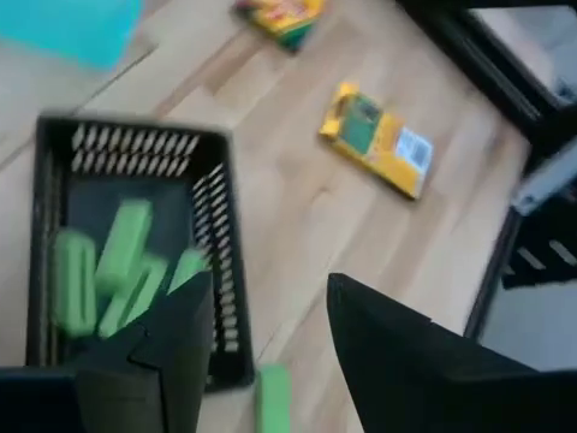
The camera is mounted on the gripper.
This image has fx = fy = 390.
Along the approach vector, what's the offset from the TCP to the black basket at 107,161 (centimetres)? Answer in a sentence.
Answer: I'd say 15.4 cm.
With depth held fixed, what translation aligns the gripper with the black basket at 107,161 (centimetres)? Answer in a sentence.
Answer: Adjust 9.4 cm left and 0.5 cm up.
